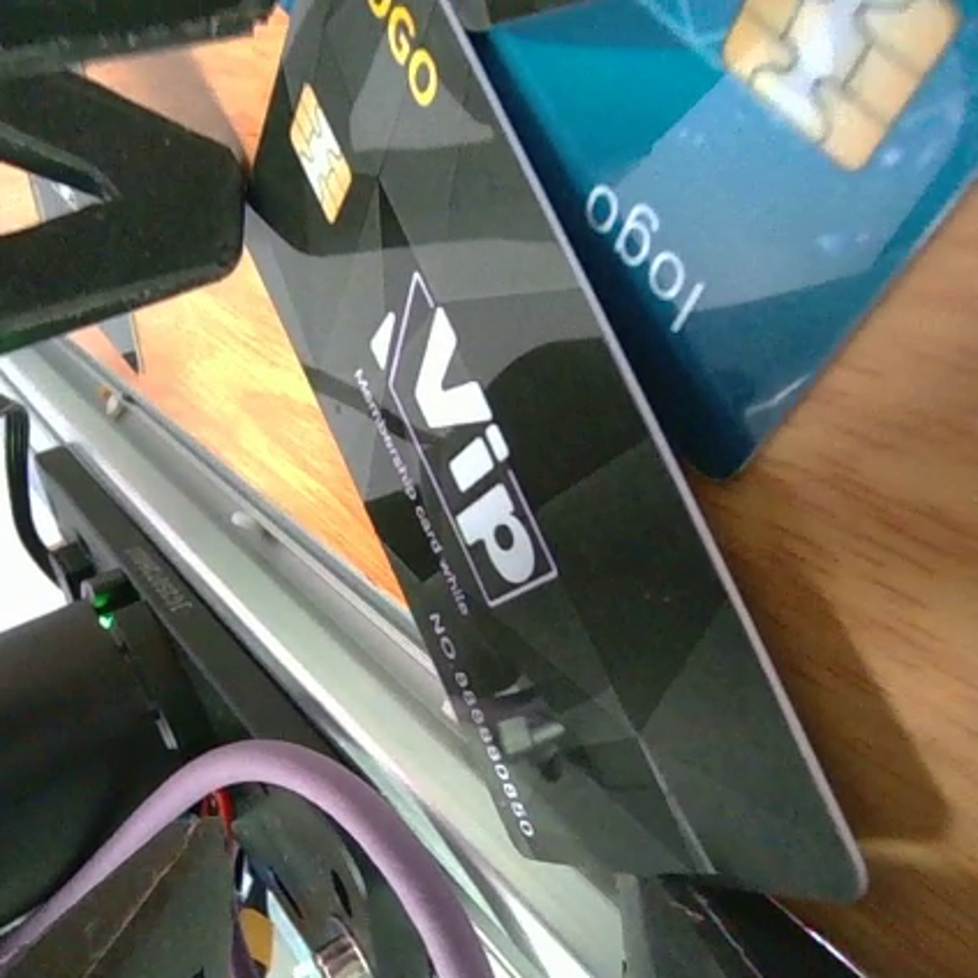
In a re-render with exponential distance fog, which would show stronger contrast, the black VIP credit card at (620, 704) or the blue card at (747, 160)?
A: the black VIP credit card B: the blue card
B
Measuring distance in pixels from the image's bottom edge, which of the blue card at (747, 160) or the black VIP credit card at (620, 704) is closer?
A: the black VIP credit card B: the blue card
A
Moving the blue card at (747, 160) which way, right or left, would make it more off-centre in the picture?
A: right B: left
A
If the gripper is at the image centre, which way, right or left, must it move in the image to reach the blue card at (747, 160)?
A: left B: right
B
